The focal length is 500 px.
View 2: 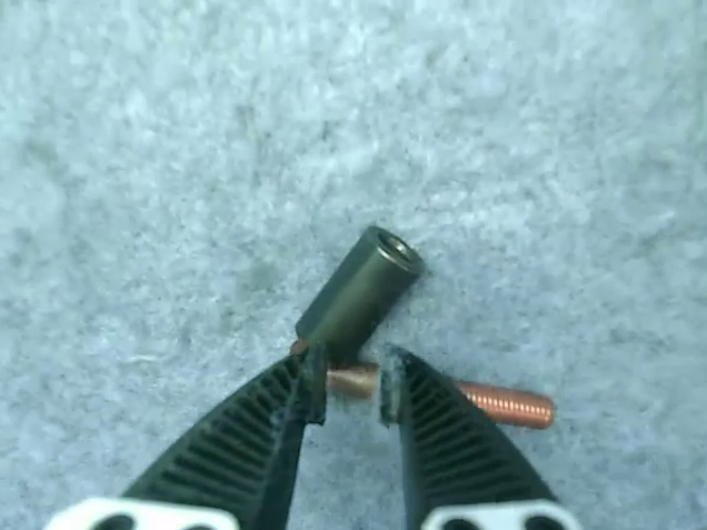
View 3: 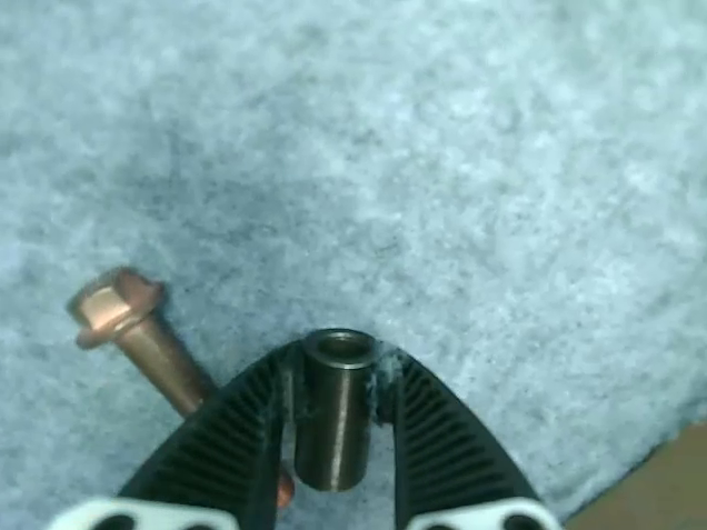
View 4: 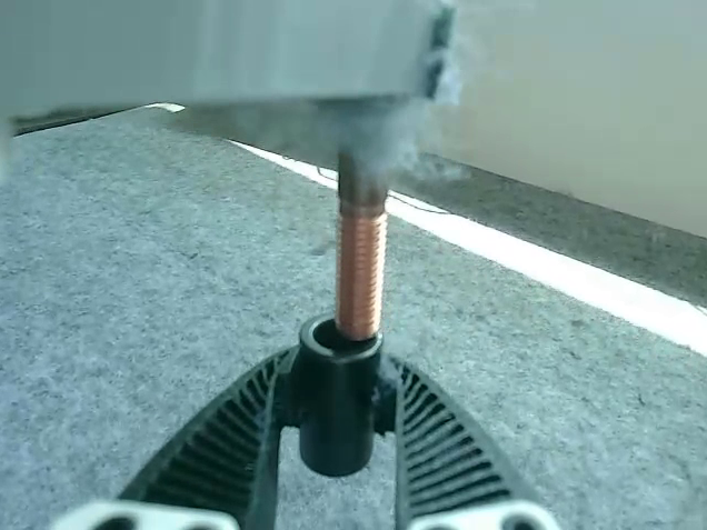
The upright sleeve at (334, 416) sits 11.2 cm from the camera.
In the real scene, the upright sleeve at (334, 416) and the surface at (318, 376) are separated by 1.1 cm, point to point.
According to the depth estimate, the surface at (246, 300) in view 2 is 14.3 cm from the camera.
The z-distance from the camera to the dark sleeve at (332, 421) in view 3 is 10.8 cm.
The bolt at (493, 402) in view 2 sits 13.7 cm from the camera.
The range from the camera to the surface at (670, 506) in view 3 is 11.6 cm.
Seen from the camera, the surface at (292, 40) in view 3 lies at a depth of 9.4 cm.
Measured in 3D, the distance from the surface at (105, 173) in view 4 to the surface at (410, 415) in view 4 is 49.6 cm.
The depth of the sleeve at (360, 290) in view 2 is 12.2 cm.
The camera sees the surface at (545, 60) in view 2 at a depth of 11.3 cm.
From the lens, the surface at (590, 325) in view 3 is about 11.5 cm away.
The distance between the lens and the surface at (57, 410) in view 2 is 16.4 cm.
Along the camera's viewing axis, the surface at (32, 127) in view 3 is 10.3 cm out.
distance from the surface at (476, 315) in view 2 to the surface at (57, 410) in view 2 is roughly 13.6 cm
